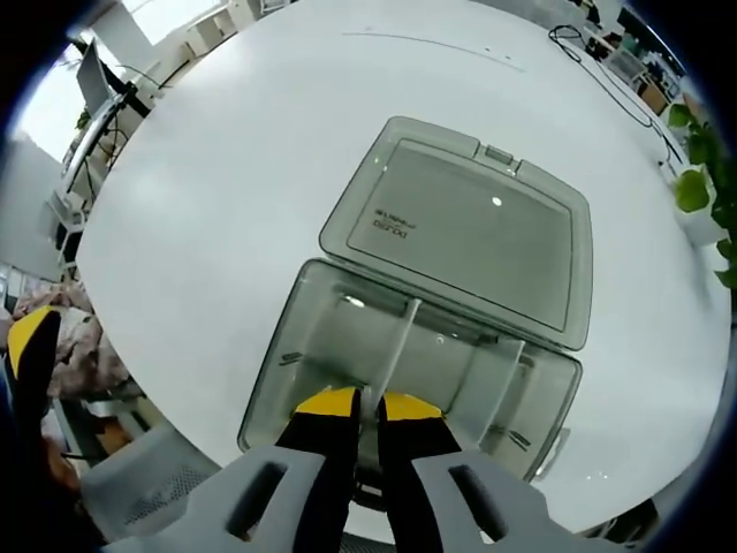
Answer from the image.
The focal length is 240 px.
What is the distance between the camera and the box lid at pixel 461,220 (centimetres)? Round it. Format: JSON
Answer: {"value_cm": 13}
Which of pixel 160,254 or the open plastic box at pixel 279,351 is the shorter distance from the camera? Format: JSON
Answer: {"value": "open plastic box at pixel 279,351"}
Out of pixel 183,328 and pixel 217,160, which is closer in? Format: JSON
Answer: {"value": "pixel 183,328"}
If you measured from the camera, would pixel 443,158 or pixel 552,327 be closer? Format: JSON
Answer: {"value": "pixel 552,327"}
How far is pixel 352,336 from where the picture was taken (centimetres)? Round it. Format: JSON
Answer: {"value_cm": 15}
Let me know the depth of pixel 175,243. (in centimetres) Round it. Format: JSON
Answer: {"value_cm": 18}
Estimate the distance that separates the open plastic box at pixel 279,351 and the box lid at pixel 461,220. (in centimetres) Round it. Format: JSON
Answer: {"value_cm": 12}
